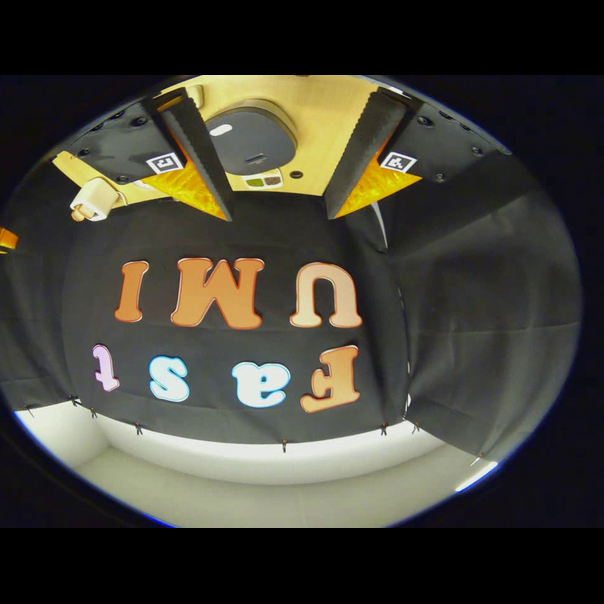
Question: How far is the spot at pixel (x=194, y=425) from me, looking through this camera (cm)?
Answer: about 65.5 centimetres

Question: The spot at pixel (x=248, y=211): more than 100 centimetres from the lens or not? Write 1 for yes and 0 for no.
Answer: 0

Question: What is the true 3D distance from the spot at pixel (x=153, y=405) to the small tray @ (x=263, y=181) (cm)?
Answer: about 125.7 centimetres

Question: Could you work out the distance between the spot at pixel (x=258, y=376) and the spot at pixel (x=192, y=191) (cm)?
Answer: about 78.5 centimetres

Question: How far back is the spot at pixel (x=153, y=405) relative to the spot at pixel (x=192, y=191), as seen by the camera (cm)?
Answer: about 52.7 centimetres

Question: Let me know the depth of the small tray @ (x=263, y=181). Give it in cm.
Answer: about 70.3 centimetres

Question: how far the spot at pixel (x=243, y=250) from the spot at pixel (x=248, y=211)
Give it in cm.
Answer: about 22.4 centimetres

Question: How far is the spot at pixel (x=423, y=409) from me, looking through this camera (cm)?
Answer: about 72.3 centimetres

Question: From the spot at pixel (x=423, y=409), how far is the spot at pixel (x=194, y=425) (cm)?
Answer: about 109.5 centimetres

